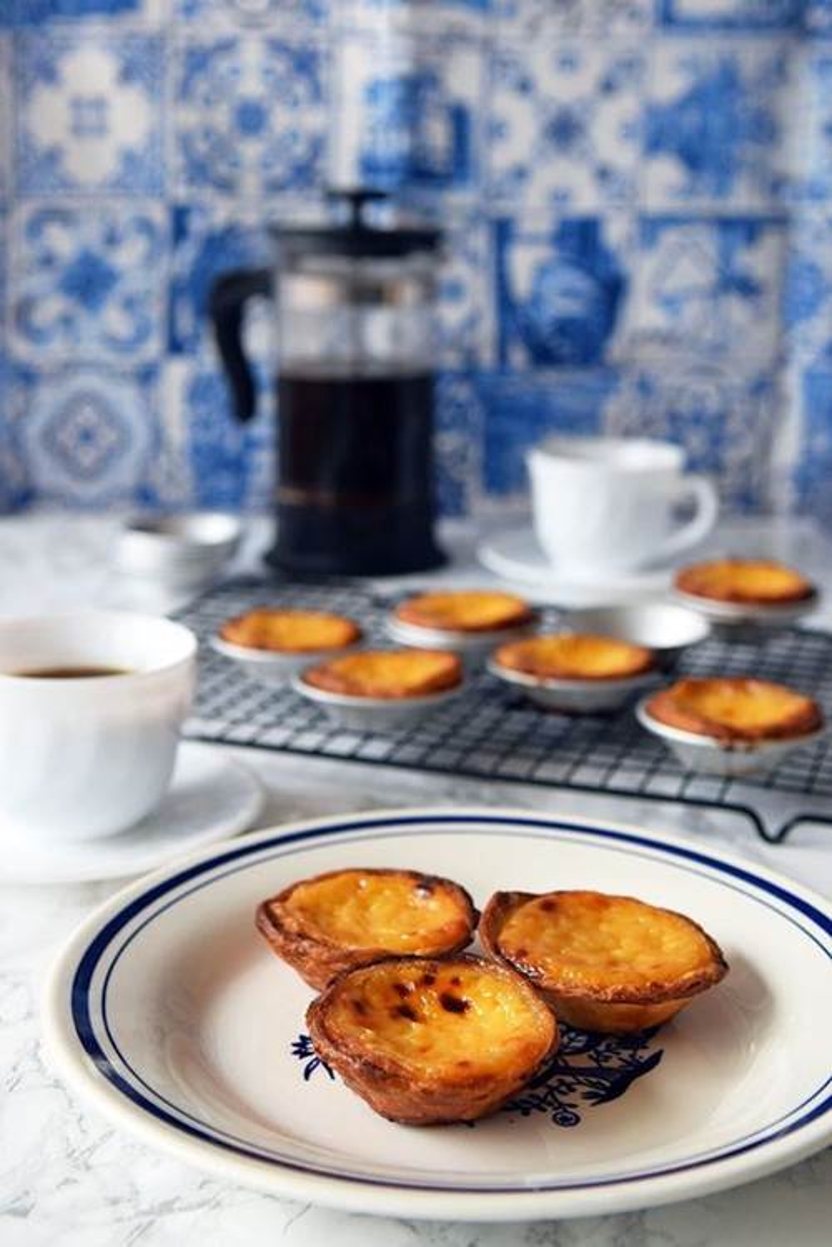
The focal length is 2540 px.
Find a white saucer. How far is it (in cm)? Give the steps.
Location: (554, 583)
Edges: (478, 551), (664, 591)
Size in the image = sqrt((664 - 478)^2 + (591 - 551)^2) = 190 px
True size ≈ 10.3 cm
Depth = focal length * true size / size in the image = 2540 * 10.3 / 190 = 137.7 cm
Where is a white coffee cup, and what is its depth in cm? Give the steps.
Location: (616, 503)
Edges: (531, 498), (718, 510)
Size in the image = sqrt((718 - 531)^2 + (510 - 498)^2) = 187 px
True size ≈ 10.1 cm
Depth = focal length * true size / size in the image = 2540 * 10.1 / 187 = 137.2 cm
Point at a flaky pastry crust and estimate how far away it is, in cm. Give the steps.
Location: (433, 1036)
Edges: (310, 1033), (556, 1039)
Size in the image = sqrt((556 - 310)^2 + (1039 - 1033)^2) = 246 px
True size ≈ 8.2 cm
Depth = focal length * true size / size in the image = 2540 * 8.2 / 246 = 84.7 cm
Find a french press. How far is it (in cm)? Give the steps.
Location: (346, 390)
Edges: (333, 193), (360, 573)
Size in the image = sqrt((360 - 333)^2 + (573 - 193)^2) = 381 px
True size ≈ 20.8 cm
Depth = focal length * true size / size in the image = 2540 * 20.8 / 381 = 138.7 cm
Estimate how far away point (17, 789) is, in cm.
99.3
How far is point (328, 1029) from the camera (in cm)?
84.8
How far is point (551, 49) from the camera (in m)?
1.510
